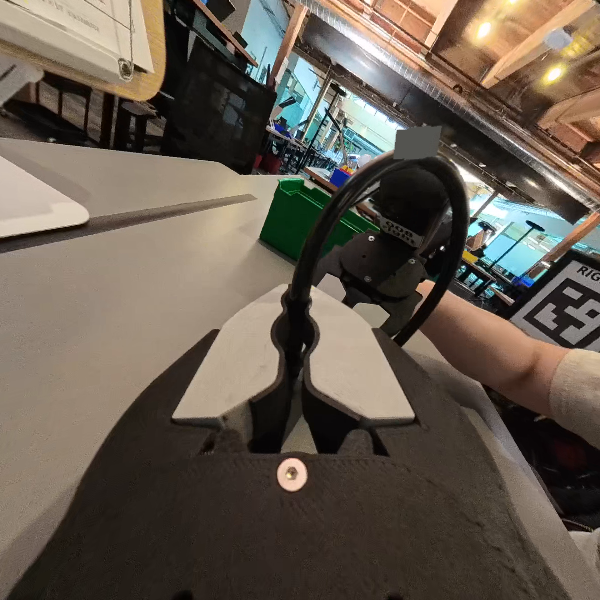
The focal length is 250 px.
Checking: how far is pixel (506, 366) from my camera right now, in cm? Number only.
34.0

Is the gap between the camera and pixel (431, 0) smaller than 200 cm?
no

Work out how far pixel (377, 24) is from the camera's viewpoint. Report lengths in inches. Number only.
177.5

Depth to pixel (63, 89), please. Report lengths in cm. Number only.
159.9

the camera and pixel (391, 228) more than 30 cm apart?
no

